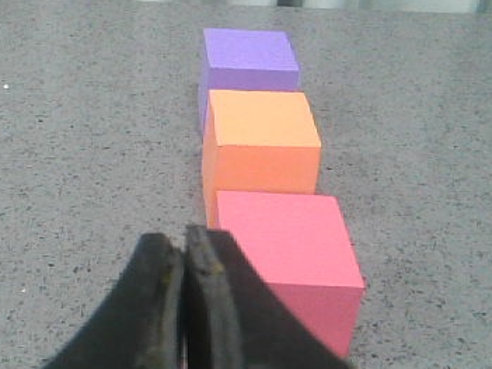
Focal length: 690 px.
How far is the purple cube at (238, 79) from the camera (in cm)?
46.5
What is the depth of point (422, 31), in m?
0.66
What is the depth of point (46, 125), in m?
0.49
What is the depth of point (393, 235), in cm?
41.4
